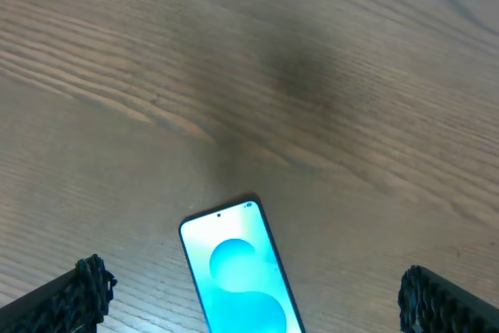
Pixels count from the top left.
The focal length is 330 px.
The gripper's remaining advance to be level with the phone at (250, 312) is 13 cm.
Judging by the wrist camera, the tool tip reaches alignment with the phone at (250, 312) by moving down.
